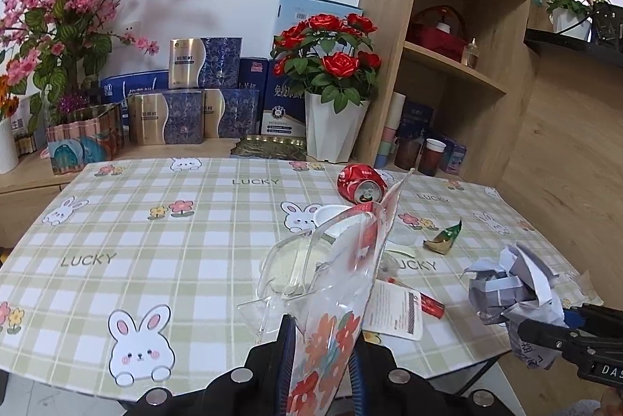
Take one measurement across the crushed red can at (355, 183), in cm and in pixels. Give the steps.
Actual size ≈ 9.3 cm
Opposite edges: (337, 183), (386, 183)
Apparent size = 386 − 337 = 49 px
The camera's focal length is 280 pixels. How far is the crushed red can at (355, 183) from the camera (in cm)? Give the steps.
Depth = focal length × actual size ÷ apparent size = 280 × 9.3 ÷ 49 = 53.1 cm
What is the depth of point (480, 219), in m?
0.603
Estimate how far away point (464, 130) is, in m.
0.873
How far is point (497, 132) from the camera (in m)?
0.736
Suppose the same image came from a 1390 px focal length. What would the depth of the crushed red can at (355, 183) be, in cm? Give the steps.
Depth = focal length × actual size ÷ apparent size = 1390 × 9.3 ÷ 49 = 263.8 cm
